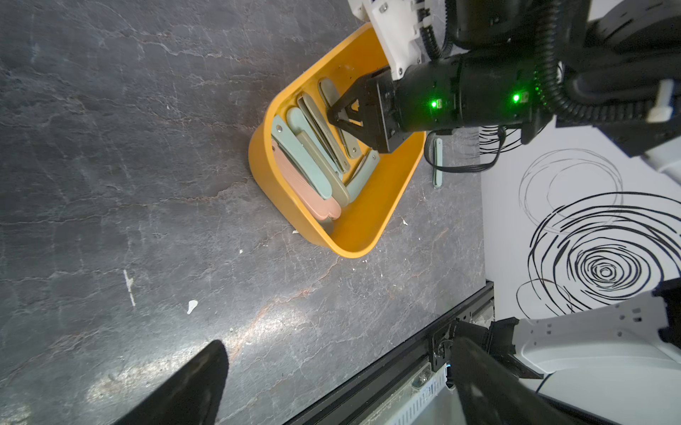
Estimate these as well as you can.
How far is the spot at (x=416, y=396) away from the spot at (x=174, y=143)?
A: 49.0 cm
B: 139.3 cm
C: 82.6 cm
=> A
What is the depth value of the spot at (x=367, y=362)?
A: 13.3 cm
B: 21.2 cm
C: 53.9 cm
D: 33.8 cm
=> D
Is the camera closer to the spot at (x=413, y=103) than to the spot at (x=115, y=269)?
A: Yes
B: No
=> B
Of the spot at (x=416, y=396) and the spot at (x=341, y=309), which is a longer way from the camera?
A: the spot at (x=416, y=396)
B: the spot at (x=341, y=309)
=> A
How far does the camera sit from the spot at (x=174, y=143)?
A: 41.7 cm
B: 19.3 cm
=> B
Find the distance between the spot at (x=84, y=69) and the camera.
A: 16.1 cm
B: 27.4 cm
=> A
